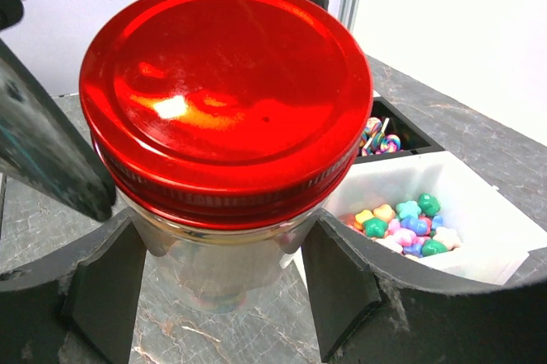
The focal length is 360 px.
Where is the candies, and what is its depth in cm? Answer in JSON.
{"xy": [401, 220], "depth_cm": 35.8}
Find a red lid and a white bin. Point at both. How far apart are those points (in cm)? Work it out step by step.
Red lid: at (227, 92), depth ~ 7.0 cm
White bin: at (508, 241), depth ~ 26.6 cm
Gap across the image ~ 22.2 cm
Depth gap = 26.6 - 7.0 = 19.6 cm
Straight-line distance = sqrt(gap across the image**2 + depth gap**2) = sqrt(22.2**2 + 19.6**2) = 29.6 cm
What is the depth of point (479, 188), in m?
0.316
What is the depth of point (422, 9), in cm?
66.0
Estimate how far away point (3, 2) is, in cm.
11.1
